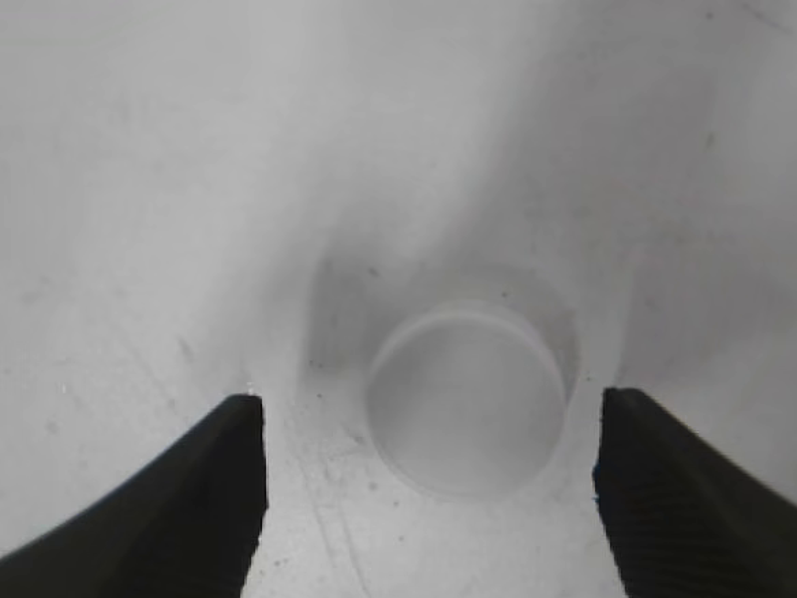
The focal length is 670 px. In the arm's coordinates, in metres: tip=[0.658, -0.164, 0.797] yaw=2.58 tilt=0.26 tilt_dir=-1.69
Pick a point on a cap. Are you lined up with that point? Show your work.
Cap: at (468, 402)
Spot straight below the gripper: (440, 411)
Error right in the picture ~ 0.006 m
Error up in the picture ~ 0.002 m
Picture right, in the arm's axes = (cos(yaw), sin(yaw)) = (cos(2.58), sin(2.58)) = (-0.846, 0.533)
Picture up, in the arm's axes = (-sin(yaw), cos(yaw)) = (-0.533, -0.846)
Move = error right * picture right + error up * picture up = 0.006 * (-0.846, 0.533) + 0.002 * (-0.533, -0.846) = (-0.006, 0.002) m
Target = tip + move = (0.658, -0.164) + (-0.006, 0.002) = (0.652, -0.162) m
Distance to move = sqrt((-0.006)**2 + 0.002**2) = 0.006 m
Lined up (within 0.02 m)? 0.006 < 0.02, so yes
